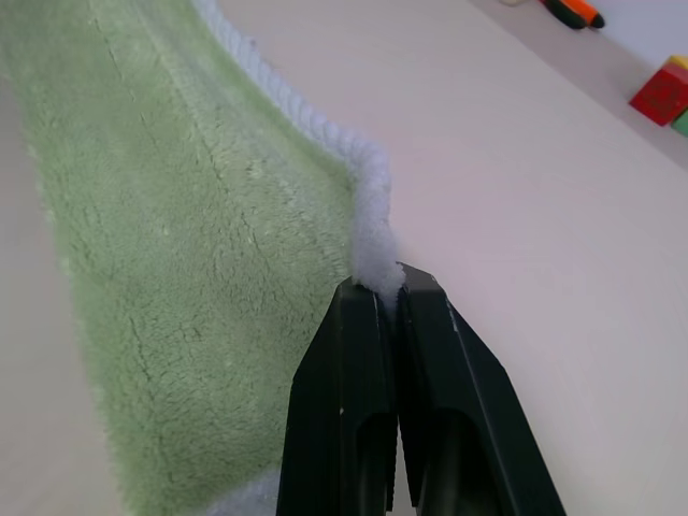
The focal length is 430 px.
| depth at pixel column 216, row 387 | 9.9 cm |
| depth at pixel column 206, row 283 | 11.3 cm |
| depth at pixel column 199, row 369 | 10.1 cm |
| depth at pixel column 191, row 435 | 9.3 cm |
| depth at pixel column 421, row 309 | 7.1 cm |
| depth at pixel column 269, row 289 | 11.0 cm |
